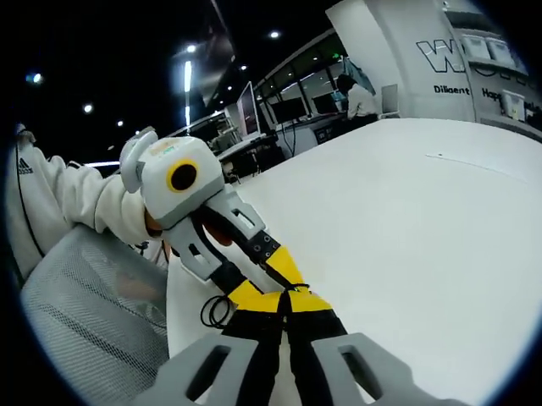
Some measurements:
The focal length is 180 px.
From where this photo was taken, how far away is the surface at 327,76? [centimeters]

260.5 centimeters.

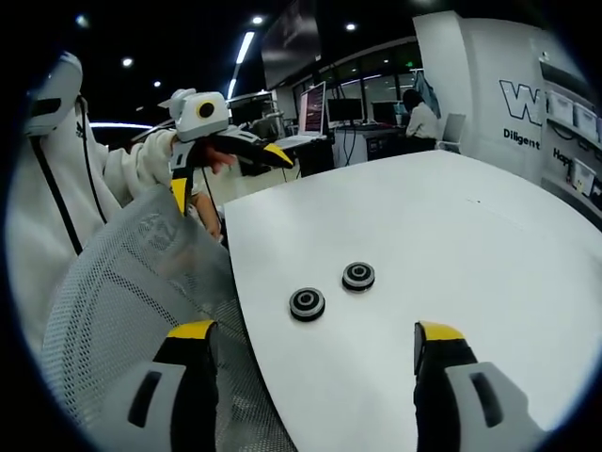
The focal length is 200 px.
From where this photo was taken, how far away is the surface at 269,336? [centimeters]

21.0 centimeters.

